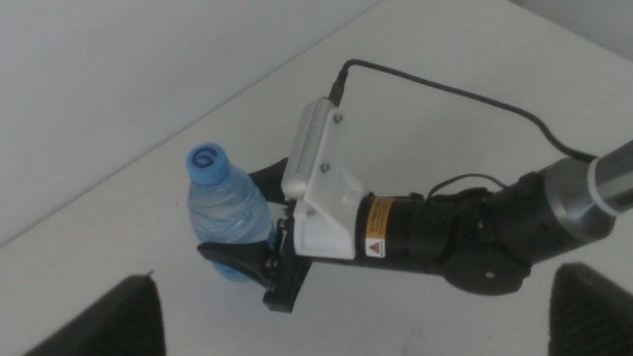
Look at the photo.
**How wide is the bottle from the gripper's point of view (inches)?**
About 2.2 in, judging by the image.

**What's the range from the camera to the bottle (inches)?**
The camera is 19.4 in from the bottle.

